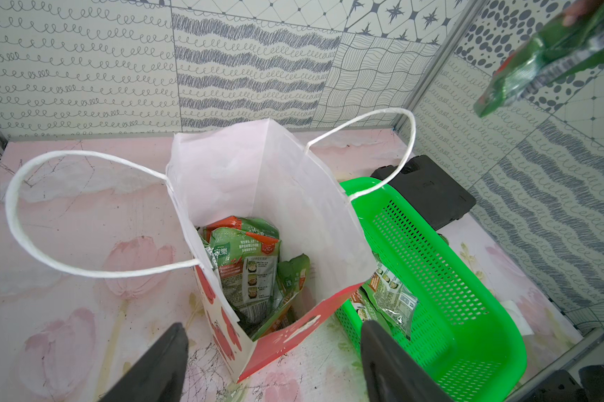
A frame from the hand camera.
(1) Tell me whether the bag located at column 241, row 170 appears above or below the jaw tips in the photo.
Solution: above
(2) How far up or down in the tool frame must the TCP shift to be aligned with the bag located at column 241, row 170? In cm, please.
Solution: down by 2.5
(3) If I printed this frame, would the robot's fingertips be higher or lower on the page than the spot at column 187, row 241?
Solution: lower
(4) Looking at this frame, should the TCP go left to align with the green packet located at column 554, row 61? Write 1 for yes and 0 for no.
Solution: 0
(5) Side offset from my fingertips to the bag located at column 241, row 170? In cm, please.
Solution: left by 4.4
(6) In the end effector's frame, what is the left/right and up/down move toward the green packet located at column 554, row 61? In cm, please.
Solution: right by 18.0; up by 9.4
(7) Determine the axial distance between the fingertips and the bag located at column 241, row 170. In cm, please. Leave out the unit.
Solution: 24.8
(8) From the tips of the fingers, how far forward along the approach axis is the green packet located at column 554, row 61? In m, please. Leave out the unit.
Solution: 0.110
